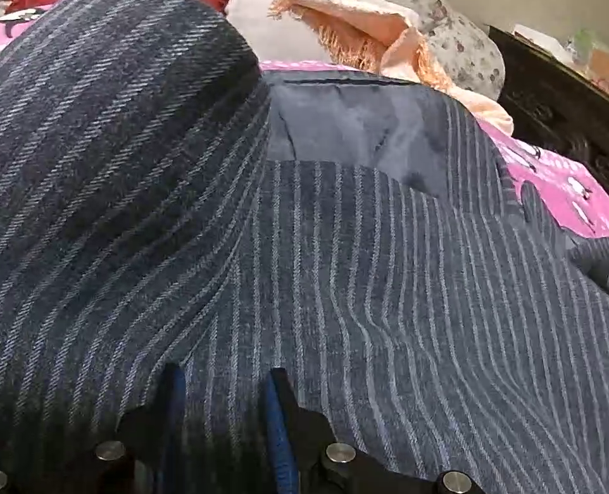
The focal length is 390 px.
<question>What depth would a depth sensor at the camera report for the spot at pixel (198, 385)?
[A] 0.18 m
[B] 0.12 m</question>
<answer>B</answer>
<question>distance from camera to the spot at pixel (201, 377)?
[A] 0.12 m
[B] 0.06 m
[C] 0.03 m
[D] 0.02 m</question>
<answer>A</answer>
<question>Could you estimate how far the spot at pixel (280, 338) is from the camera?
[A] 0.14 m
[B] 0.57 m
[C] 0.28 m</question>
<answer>A</answer>
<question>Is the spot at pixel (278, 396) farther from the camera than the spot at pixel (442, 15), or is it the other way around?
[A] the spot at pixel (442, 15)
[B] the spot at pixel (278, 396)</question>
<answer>A</answer>
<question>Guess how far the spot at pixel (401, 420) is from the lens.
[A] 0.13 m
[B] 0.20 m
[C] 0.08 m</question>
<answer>A</answer>
